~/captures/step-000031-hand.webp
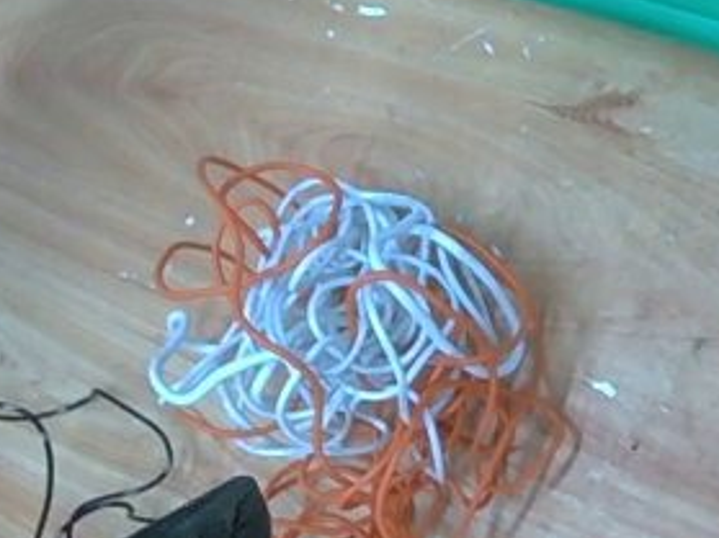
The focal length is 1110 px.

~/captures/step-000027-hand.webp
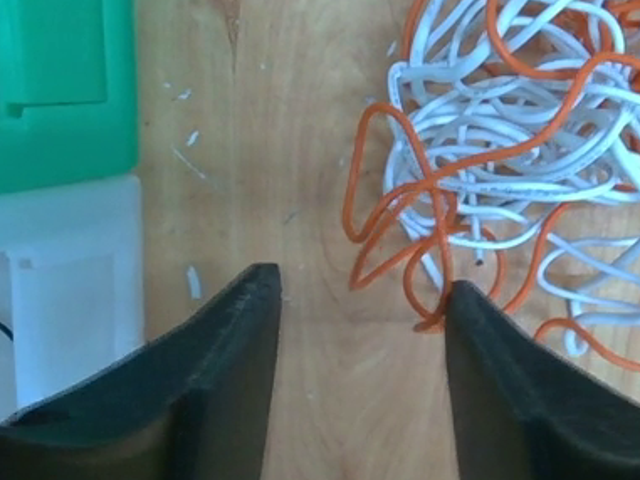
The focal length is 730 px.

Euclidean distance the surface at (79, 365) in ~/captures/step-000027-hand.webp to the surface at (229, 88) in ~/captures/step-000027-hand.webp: 3 inches
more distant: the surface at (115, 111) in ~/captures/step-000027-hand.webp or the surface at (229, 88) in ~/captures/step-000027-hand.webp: the surface at (229, 88) in ~/captures/step-000027-hand.webp
